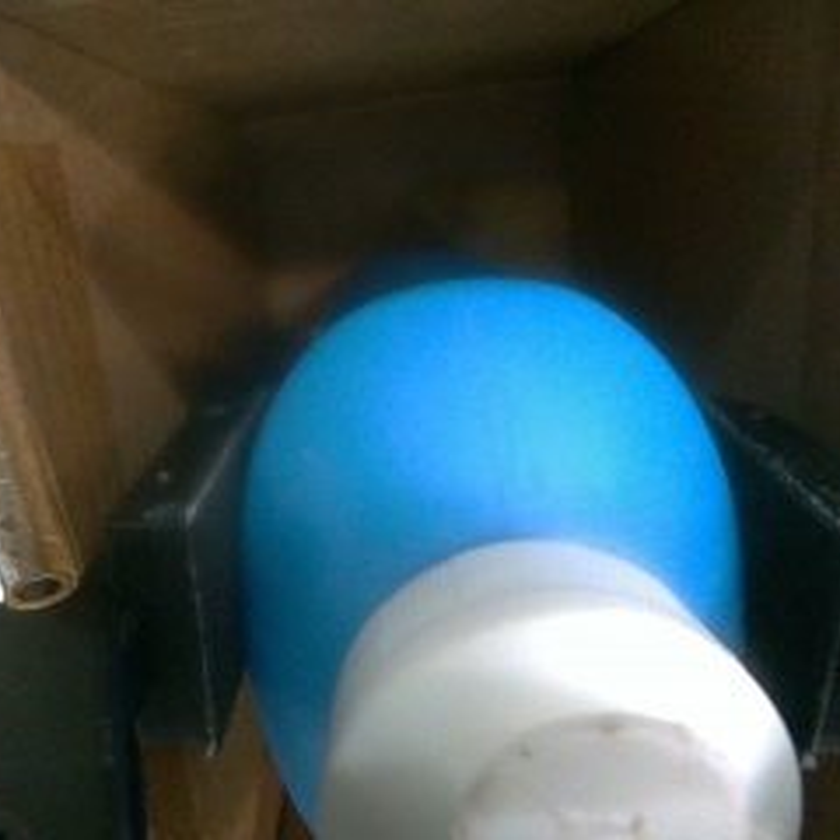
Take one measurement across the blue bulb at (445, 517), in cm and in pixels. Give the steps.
Physical size ≈ 5.3 cm
Edge pixels: (242, 600), (699, 415)
Size in the image = √((699 - 242)² + (600 - 415)²) = 493 px
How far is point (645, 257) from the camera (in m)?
0.16
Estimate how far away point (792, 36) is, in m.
0.10
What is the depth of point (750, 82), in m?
0.11
